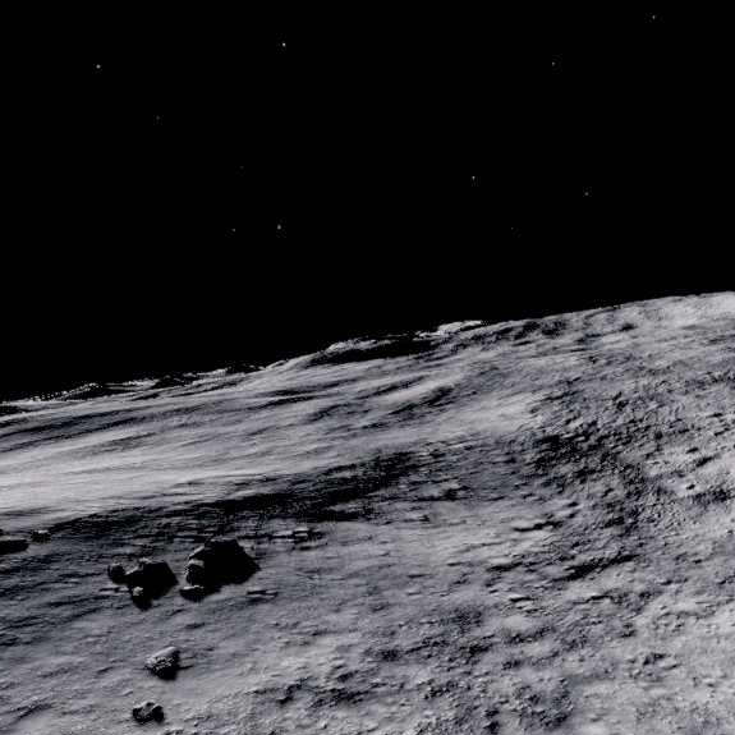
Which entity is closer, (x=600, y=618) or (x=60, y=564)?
(x=600, y=618)

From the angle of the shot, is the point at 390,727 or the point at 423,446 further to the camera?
the point at 423,446

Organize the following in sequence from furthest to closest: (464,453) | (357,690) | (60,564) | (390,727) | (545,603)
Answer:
(464,453)
(60,564)
(545,603)
(357,690)
(390,727)

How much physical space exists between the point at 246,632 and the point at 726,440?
33.1m

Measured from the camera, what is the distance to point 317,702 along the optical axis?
27.5ft

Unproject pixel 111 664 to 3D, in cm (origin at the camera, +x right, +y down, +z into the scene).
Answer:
(-580, 677, 937)

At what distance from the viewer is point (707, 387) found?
43.1 meters

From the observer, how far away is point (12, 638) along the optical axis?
10091 mm

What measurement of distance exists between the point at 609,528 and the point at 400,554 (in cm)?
1012

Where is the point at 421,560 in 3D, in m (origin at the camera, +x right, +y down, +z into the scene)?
(2.18, 7.88, 16.40)

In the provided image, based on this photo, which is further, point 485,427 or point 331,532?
point 485,427

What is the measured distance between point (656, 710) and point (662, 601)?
225 inches

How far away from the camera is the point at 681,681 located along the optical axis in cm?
900

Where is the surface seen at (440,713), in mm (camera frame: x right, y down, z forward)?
(1463, 6961, 8060)

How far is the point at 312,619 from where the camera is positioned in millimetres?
11874

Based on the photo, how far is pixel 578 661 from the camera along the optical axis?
9.86m

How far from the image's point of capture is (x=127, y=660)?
31.3ft

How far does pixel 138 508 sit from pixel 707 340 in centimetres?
9371

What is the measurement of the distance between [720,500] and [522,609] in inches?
590

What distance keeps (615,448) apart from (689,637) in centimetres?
2205

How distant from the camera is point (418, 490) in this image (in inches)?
1021

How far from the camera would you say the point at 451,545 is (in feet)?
58.7

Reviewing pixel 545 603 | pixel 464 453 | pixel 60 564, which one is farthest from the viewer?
pixel 464 453
